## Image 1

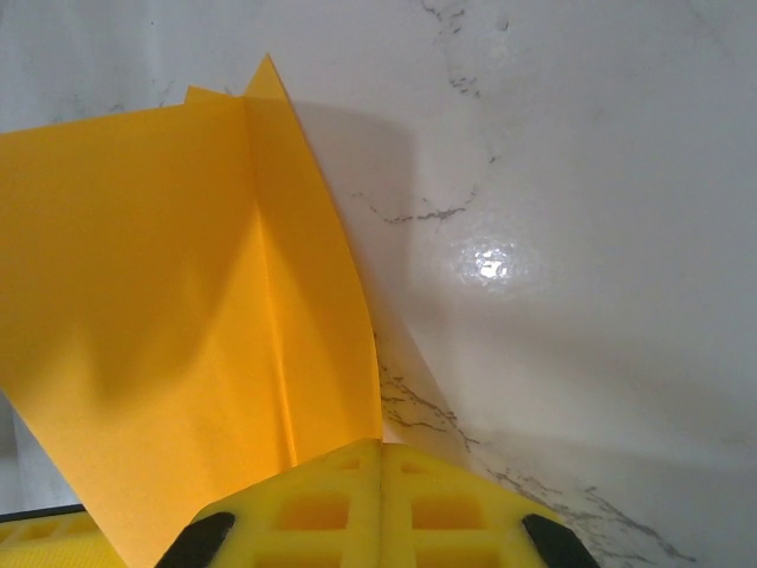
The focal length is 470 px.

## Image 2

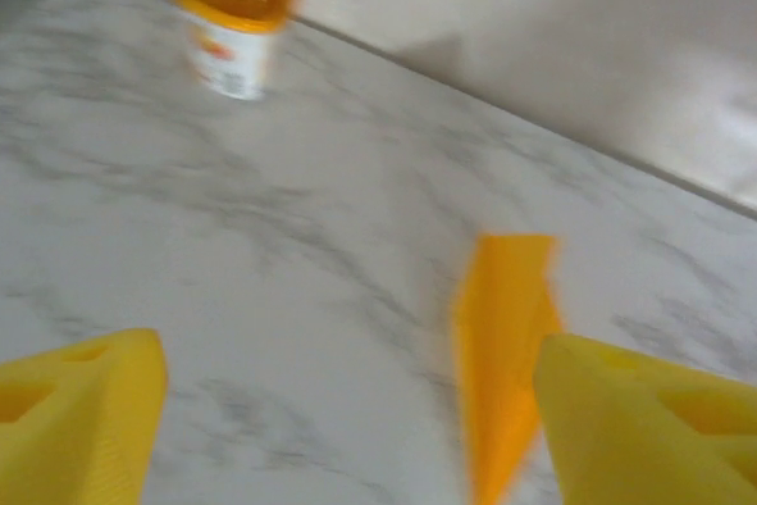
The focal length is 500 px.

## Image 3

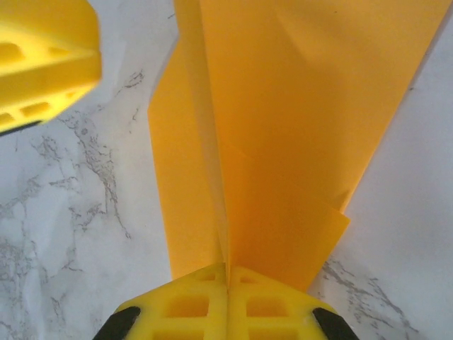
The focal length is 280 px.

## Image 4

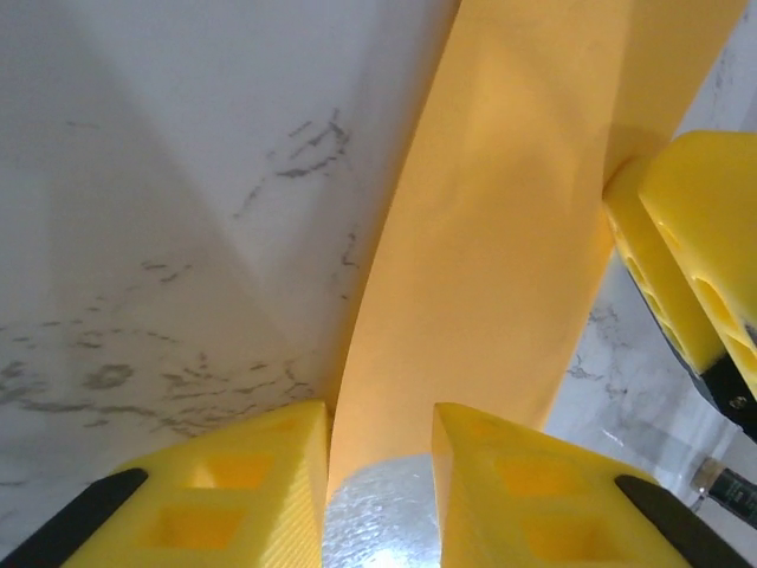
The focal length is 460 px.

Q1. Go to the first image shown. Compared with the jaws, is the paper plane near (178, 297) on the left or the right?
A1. Left

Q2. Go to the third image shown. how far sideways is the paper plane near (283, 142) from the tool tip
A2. 0.7 inches right

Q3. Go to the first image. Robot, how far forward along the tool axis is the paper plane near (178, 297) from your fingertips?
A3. 1.0 inches

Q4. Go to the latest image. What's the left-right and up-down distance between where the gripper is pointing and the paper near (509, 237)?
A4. 1.2 inches right, 1.1 inches up

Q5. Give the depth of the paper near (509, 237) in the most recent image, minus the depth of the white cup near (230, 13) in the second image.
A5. -8.9 inches

